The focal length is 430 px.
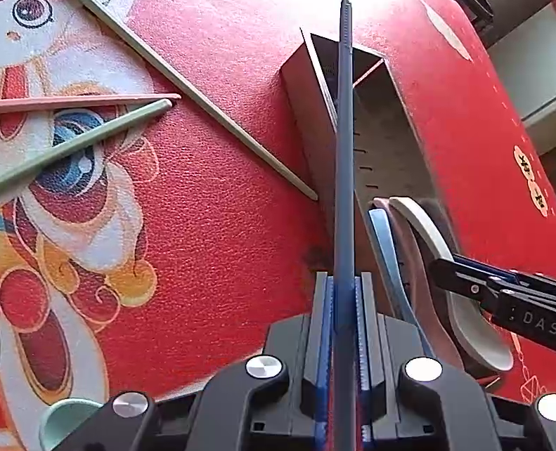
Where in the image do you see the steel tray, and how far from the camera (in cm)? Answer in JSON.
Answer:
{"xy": [380, 121], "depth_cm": 34.6}

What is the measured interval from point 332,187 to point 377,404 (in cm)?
20.8

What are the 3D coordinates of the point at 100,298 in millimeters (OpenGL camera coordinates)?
(-83, -35, -189)

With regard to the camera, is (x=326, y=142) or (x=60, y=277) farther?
(x=326, y=142)

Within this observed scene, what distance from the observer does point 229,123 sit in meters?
0.267

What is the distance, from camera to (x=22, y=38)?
8.05 inches

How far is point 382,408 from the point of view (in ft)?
0.251

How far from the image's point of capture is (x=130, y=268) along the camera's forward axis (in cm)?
20.3

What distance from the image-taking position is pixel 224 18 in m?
0.309

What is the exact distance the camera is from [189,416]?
0.076m

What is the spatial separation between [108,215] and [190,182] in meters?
0.053

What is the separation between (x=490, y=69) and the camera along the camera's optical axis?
64.2 centimetres

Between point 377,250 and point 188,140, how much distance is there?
131 mm

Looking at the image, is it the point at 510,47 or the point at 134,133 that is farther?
the point at 510,47

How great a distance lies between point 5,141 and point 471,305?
0.304 metres

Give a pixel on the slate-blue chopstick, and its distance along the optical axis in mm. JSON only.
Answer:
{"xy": [345, 198], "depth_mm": 136}

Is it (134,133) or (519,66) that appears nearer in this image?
(134,133)

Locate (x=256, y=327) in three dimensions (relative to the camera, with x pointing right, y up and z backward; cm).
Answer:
(-1.2, -5.5, -22.9)

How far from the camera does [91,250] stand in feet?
0.637
